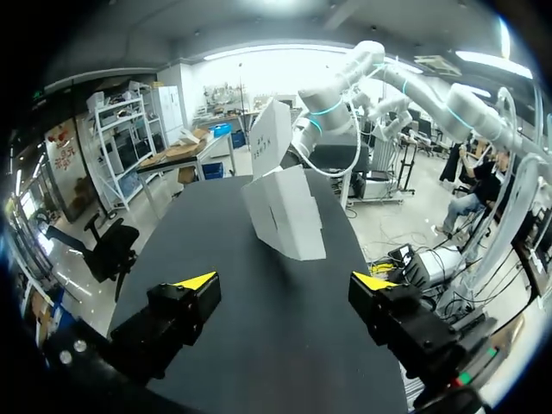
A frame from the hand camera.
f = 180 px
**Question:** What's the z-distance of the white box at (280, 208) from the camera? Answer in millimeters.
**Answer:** roughly 254 mm

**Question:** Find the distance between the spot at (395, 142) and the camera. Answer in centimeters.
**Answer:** roughly 159.3 cm

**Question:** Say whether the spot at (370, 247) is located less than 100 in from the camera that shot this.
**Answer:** yes

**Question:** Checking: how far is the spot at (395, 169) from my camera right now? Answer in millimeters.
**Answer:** roughly 2029 mm

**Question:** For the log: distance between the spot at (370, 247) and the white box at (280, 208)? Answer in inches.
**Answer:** roughly 54.9 in

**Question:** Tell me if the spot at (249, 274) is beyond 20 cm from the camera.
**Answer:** yes

